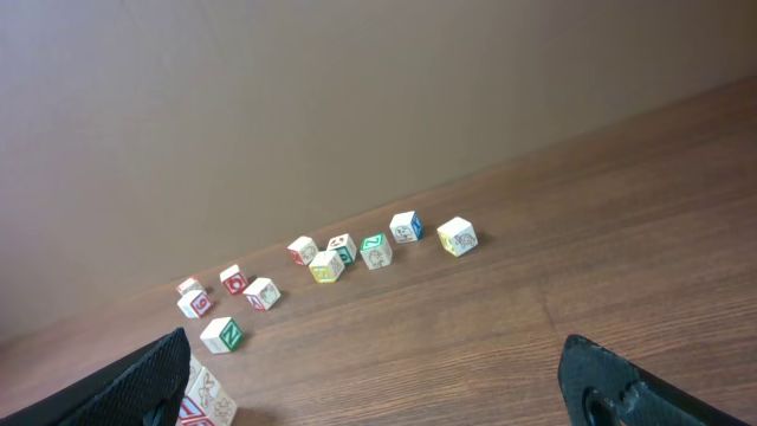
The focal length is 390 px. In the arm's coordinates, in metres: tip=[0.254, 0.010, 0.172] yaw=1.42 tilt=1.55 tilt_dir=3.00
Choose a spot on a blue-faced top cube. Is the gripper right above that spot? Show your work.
Blue-faced top cube: at (406, 225)
Going straight down, the gripper lands: below the picture
Error right in the picture ≈ -0.026 m
Error up in the picture ≈ 0.370 m
Picture right, in the arm's axes = (cos(yaw), sin(yaw)) = (cos(1.42), sin(1.42)) = (0.150, 0.989)
Picture up, in the arm's axes = (-sin(yaw), cos(yaw)) = (-0.989, 0.150)
Move = error right · picture right + error up · picture up = -0.026 · (0.150, 0.989) + 0.370 · (-0.989, 0.150) = (-0.370, 0.030) m
Target = tip + move = (0.254, 0.010) + (-0.370, 0.030) = (-0.116, 0.040) m
Length of the move = √((-0.370)² + 0.030²) = 0.371 m
Lined up (within 0.02 m)? 0.371 ≥ 0.02, so no
